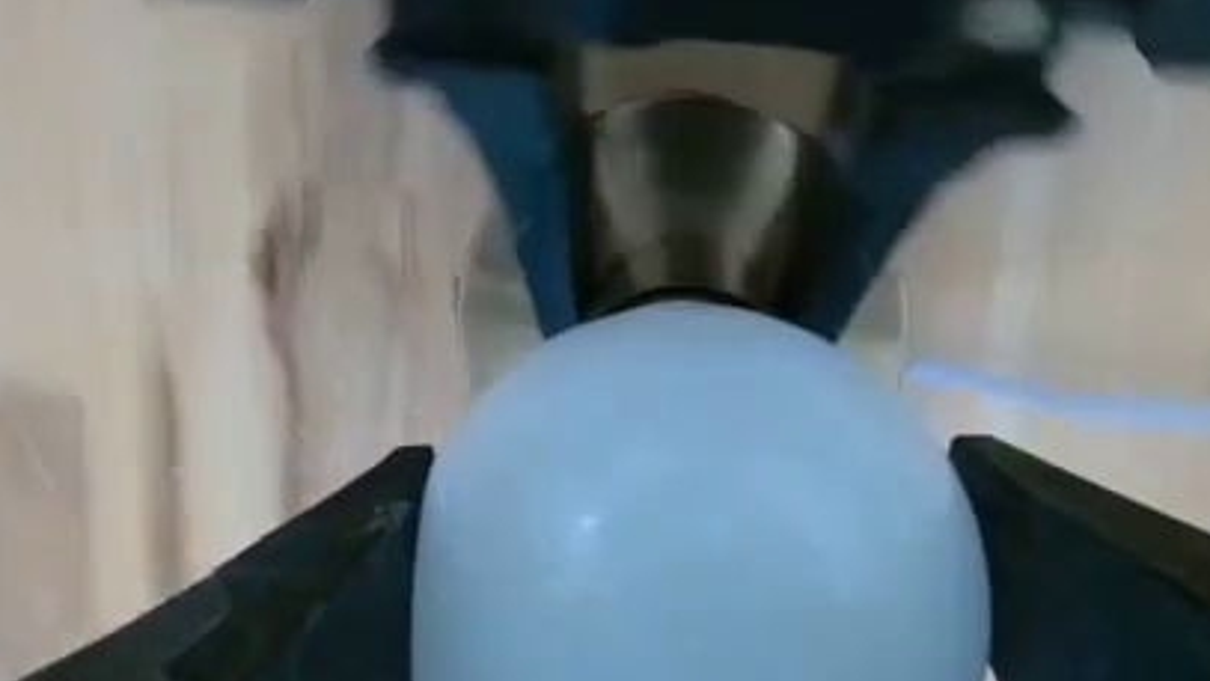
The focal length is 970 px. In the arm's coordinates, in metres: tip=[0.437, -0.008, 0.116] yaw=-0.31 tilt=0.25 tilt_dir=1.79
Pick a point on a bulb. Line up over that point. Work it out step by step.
Bulb: at (703, 578)
Spot straight below the gripper: (702, 501)
Offset right in the picture ≈ 0.001 m
Offset up in the picture ≈ 0.000 m
Picture right, in the arm's axes = (cos(yaw), sin(yaw)) = (cos(-0.31), sin(-0.31)) = (0.952, -0.305)
Picture up, in the arm's axes = (-sin(yaw), cos(yaw)) = (0.305, 0.952)
Move = offset right * picture right + offset up * picture up = 0.001 * (0.952, -0.305) + 0.000 * (0.305, 0.952) = (0.001, 0.000) m
Target = tip + move = (0.437, -0.008) + (0.001, 0.000) = (0.438, -0.008) m
Length of the move = sqrt(0.001^2 + 0.000^2) = 0.001 m
Lined up before the move (within 0.02 m)? 0.001 < 0.02, so yes
